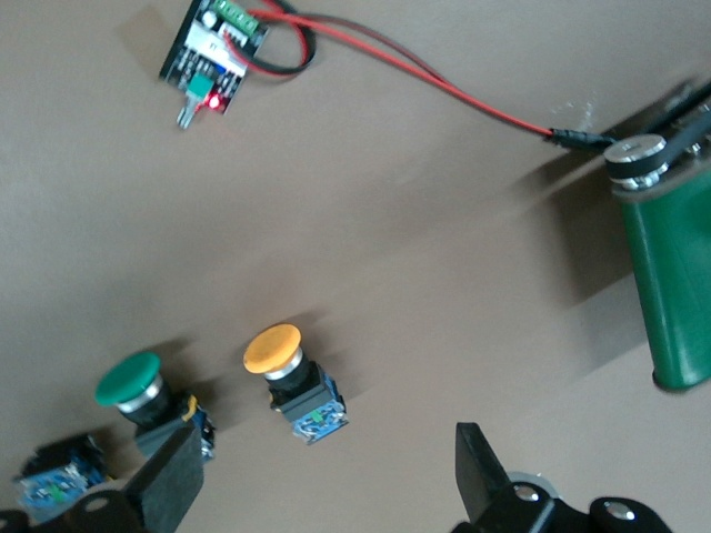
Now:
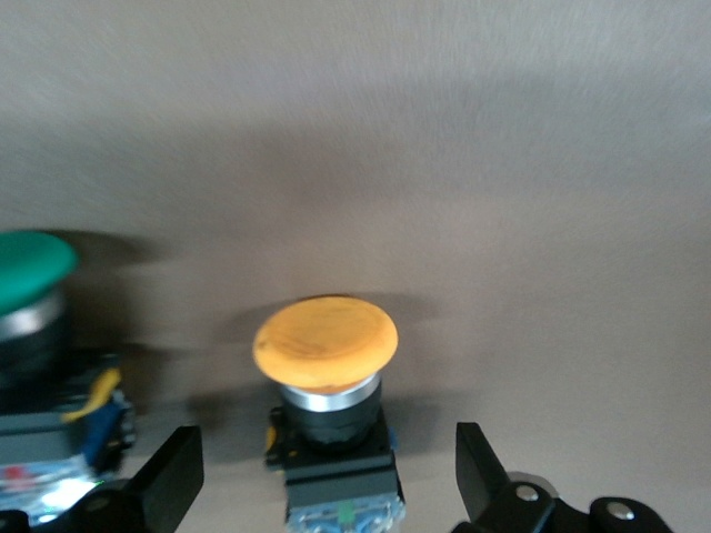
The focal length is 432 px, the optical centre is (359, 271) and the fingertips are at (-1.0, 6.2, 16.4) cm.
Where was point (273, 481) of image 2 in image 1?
[277, 414]
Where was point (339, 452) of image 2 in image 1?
[298, 391]
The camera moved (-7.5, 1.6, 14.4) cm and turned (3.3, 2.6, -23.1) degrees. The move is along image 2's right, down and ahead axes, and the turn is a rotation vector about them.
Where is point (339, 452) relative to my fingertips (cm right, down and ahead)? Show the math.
In image 1: (298, 391)
Lens distortion: small
Corrected for the turn = (298, 391) rotated by (-3.3, -2.6, 23.1) degrees = (229, 380)
Shift in x = 229 − 339 = -110 px
Pixels from centre = 229 − 359 = -130 px
Depth = (focal length × move right − pixels from centre × move ahead) / shift = (432 × (-7.5) − (-130) × 14.4) / (-110) = (-3240 − (-1872)) / (-110) = -1368 / (-110) = 12.4 cm
Right of the camera = (x − centre x) × depth / focal length = (339 − 359) × 12.4 / 432 = -0.6 cm
Down from the camera = (y − centre y) × depth / focal length = (452 − 271) × 12.4 / 432 = 5.2 cm
Offset = (right, down, depth) − fingertips = (-0.6, 5.2, 12.4) − (-1.0, 6.2, 16.4) = (0.4, -1.0, -4.0) cm
If I closed now, would that point be between the fingertips? maybe
